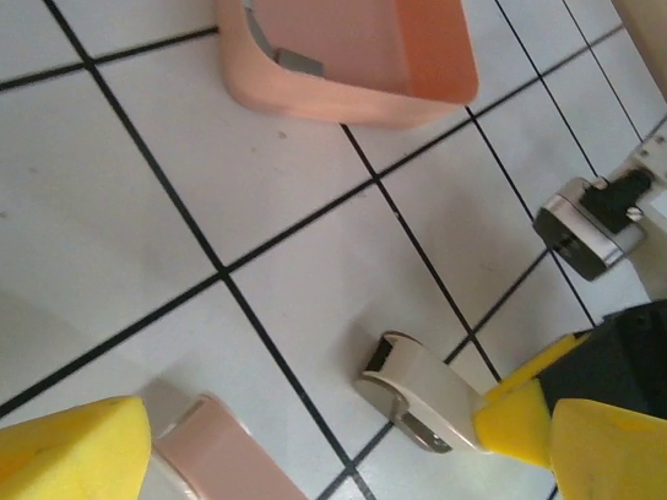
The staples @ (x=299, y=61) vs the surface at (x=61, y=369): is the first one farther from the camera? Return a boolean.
True
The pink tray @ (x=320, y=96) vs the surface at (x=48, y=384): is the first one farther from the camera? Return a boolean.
True
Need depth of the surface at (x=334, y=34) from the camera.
The surface at (x=334, y=34) lies at roughly 26.3 centimeters from the camera.
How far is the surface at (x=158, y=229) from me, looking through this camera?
The surface at (x=158, y=229) lies at roughly 19.3 centimeters from the camera.
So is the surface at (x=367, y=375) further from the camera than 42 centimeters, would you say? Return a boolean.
False
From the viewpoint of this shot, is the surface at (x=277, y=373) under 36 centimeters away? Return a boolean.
True
